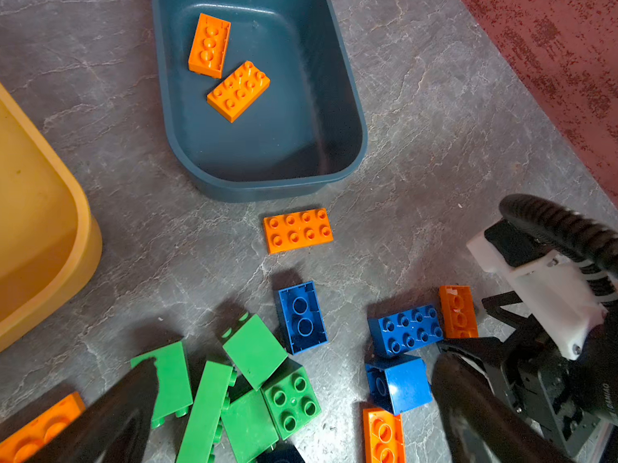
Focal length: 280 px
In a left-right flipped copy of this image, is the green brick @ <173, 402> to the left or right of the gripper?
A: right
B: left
A: right
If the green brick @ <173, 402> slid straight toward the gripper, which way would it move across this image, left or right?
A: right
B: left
A: right
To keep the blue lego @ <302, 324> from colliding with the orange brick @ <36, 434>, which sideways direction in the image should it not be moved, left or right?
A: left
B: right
A: left
